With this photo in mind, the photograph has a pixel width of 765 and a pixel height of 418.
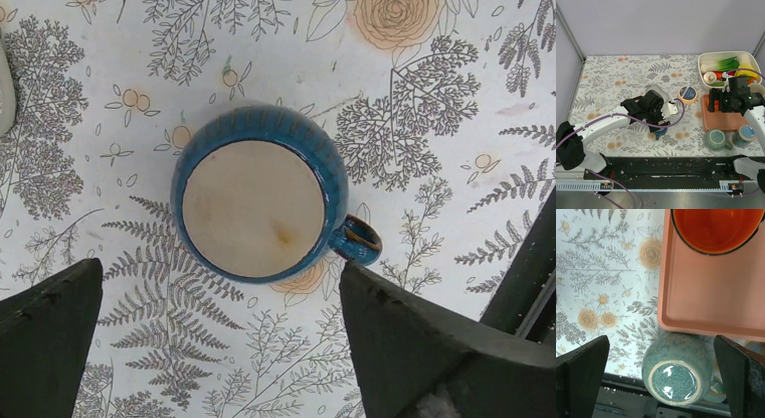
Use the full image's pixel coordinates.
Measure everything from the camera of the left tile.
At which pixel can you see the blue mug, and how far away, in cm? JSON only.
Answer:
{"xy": [261, 206], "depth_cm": 18.7}

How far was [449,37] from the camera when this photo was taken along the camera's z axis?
0.730ft

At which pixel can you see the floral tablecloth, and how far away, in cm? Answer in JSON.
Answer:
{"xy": [449, 68], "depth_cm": 22.7}

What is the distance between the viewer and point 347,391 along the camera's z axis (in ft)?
0.938

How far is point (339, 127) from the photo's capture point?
0.238 meters

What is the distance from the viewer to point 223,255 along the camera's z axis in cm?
19.5

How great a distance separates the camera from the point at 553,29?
0.220 meters

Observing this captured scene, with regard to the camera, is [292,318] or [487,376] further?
[292,318]

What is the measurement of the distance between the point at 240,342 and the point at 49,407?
0.618 feet

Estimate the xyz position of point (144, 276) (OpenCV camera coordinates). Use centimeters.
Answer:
(-8.7, 4.4, 27.1)

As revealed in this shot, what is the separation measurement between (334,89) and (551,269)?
15.6 centimetres

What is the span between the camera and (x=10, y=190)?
0.849ft

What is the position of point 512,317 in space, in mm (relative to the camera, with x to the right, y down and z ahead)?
(134, 63, 267)

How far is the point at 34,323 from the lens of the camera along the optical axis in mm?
90

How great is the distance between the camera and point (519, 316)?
0.874 feet

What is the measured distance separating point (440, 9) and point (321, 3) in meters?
0.057

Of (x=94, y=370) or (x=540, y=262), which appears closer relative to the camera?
(x=540, y=262)

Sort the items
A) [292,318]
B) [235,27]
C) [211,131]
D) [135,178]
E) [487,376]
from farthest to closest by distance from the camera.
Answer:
[292,318] > [135,178] > [235,27] > [211,131] > [487,376]

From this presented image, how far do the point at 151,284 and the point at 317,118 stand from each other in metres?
0.146
